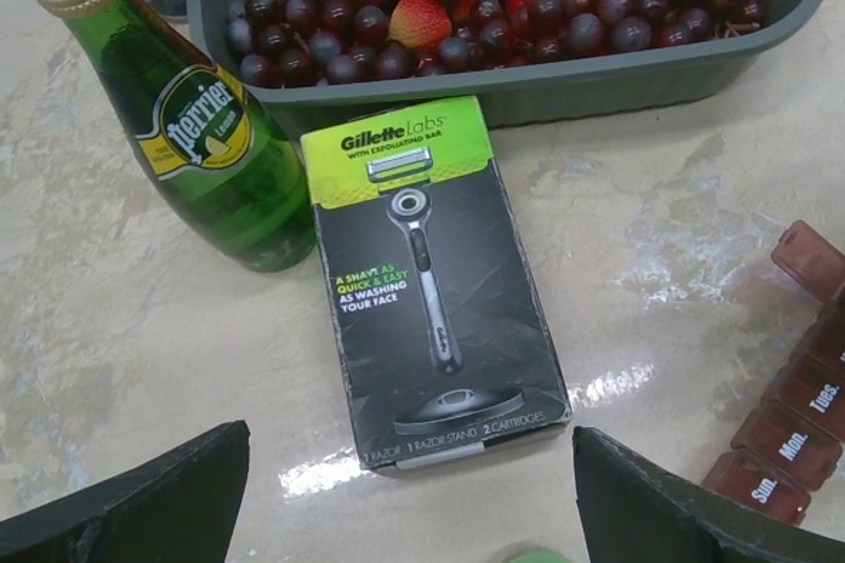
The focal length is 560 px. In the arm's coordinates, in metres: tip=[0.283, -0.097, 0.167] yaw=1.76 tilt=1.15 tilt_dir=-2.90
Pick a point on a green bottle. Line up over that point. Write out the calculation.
Green bottle: pixel (216, 156)
Where the gripper would land: (456, 482)
Error right in the image ≈ -0.091 m
Error up in the image ≈ 0.126 m
Image right, in the arm's axes = (cos(yaw), sin(yaw)) = (cos(1.76), sin(1.76)) = (-0.188, 0.982)
Image up, in the arm's axes = (-sin(yaw), cos(yaw)) = (-0.982, -0.188)
Move = error right × image right + error up × image up = -0.091 × (-0.188, 0.982) + 0.126 × (-0.982, -0.188) = (-0.107, -0.113) m
New position = tip + move = (0.283, -0.097) + (-0.107, -0.113) = (0.176, -0.210) m
Length of the move = √((-0.107)² + (-0.113)²) = 0.156 m
Lined up before moving (within 0.02 m)? 0.156 ≥ 0.02, so no
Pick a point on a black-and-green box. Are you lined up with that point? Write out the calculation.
Black-and-green box: pixel (451, 370)
Where the gripper would land: (456, 482)
Error right in the image ≈ 0.003 m
Error up in the image ≈ 0.046 m
Image right, in the arm's axes = (cos(yaw), sin(yaw)) = (cos(1.76), sin(1.76)) = (-0.188, 0.982)
Image up, in the arm's axes = (-sin(yaw), cos(yaw)) = (-0.982, -0.188)
Move = error right × image right + error up × image up = 0.003 × (-0.188, 0.982) + 0.046 × (-0.982, -0.188) = (-0.046, -0.006) m
New position = tip + move = (0.283, -0.097) + (-0.046, -0.006) = (0.237, -0.103) m
Length of the move = √((-0.046)² + (-0.006)²) = 0.046 m
Lined up (within 0.02 m)? 0.046 ≥ 0.02, so no
